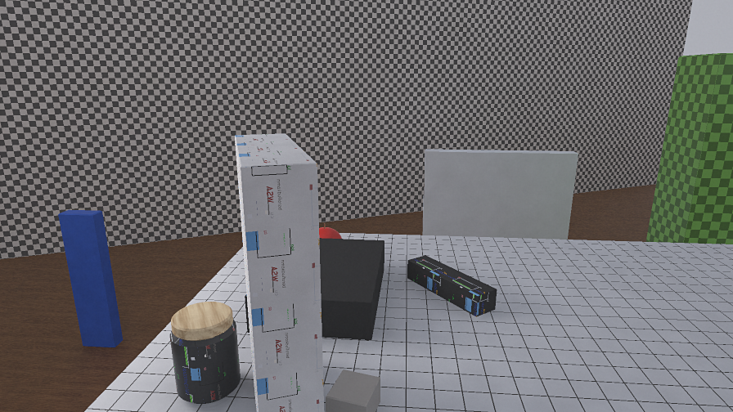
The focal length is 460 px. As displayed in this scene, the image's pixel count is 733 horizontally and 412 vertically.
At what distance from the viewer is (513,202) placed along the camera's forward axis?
2.68 m

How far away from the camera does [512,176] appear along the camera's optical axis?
2636mm

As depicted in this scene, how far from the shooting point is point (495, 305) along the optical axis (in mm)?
760

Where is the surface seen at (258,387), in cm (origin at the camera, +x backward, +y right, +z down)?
(-39.9, -9.4, 15.7)

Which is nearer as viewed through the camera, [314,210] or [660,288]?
[314,210]

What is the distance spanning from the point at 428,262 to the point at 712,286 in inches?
20.55

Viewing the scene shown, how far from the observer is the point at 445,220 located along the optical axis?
107.90 inches

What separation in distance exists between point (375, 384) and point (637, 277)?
629mm

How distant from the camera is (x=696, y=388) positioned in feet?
1.87

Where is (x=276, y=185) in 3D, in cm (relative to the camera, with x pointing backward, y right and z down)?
(-35.7, -7.0, -1.5)

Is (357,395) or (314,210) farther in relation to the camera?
(357,395)

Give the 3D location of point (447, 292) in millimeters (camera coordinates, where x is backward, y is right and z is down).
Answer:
(-790, 138, 147)

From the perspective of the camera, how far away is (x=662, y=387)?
573 mm

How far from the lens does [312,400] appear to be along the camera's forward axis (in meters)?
0.42

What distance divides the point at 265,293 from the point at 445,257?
0.65m

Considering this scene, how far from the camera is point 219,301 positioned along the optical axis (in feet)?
2.59

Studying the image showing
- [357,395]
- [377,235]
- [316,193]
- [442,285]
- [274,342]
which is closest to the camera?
[316,193]

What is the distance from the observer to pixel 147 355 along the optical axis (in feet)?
2.09

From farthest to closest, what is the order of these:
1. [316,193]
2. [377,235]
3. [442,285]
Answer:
[377,235] > [442,285] > [316,193]

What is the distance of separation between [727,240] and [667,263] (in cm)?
126.3

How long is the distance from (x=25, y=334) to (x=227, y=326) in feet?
6.76

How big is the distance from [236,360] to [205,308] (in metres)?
0.07

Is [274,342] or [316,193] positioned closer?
[316,193]
